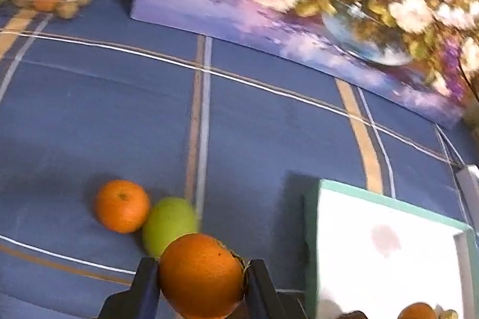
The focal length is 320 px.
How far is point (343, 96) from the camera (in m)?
0.39
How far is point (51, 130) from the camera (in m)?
0.26
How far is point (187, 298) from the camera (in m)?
0.10
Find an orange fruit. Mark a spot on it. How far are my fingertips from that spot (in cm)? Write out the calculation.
Where the fingertips would meet: at (196, 264), depth ≈ 13.1 cm
Orange fruit: at (199, 275), depth ≈ 10.5 cm
Ahead = object depth − fingertip depth = 10.5 − 13.1 = -2.6 cm
Right of the fingertips ≈ 0.1 cm
Down from the fingertips ≈ -0.3 cm
Distance = √(ahead² + right² + down²) = √((-2.6)² + 0.1² + (-0.3)²) = 2.6 cm
